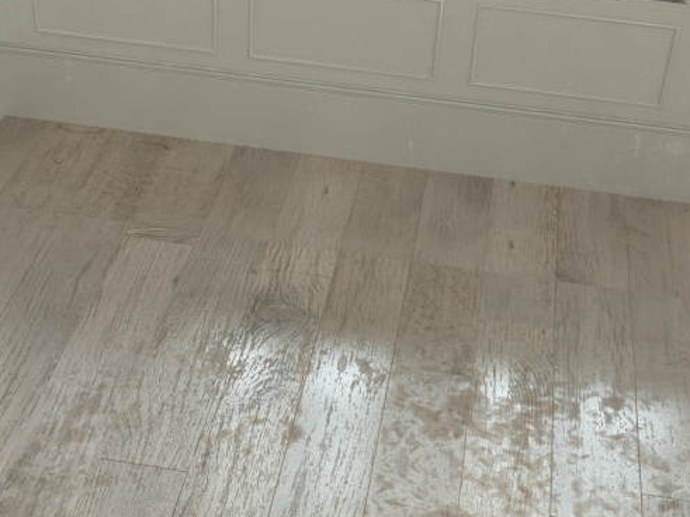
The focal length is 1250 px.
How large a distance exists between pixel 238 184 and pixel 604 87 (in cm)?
85

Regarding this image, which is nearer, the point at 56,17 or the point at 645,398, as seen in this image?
the point at 645,398

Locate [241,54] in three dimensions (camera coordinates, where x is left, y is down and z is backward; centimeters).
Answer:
(24, -47, -282)

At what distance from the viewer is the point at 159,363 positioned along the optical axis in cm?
233

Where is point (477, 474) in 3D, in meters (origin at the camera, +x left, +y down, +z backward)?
(-0.23, 0.37, -2.15)

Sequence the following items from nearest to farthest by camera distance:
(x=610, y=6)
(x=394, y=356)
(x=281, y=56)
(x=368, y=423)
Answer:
(x=368, y=423)
(x=394, y=356)
(x=610, y=6)
(x=281, y=56)

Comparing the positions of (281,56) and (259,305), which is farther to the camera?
(281,56)

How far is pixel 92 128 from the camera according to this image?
9.80ft

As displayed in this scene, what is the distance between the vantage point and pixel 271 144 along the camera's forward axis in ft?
9.66

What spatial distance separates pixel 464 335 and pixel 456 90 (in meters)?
0.63

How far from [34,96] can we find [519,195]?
1175mm

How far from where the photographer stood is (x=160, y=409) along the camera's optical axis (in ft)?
7.34

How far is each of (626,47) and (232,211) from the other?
0.93 meters

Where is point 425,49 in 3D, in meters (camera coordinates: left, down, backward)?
(-0.18, -0.46, -2.74)

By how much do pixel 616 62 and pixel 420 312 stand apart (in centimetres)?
72

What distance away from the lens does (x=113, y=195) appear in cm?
276

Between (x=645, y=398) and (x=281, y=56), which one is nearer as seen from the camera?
(x=645, y=398)

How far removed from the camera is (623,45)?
2665mm

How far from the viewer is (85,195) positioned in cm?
276

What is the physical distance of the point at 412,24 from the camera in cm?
271

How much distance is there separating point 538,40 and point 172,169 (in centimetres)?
88

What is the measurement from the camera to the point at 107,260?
257 cm

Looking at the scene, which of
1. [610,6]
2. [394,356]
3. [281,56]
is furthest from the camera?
[281,56]
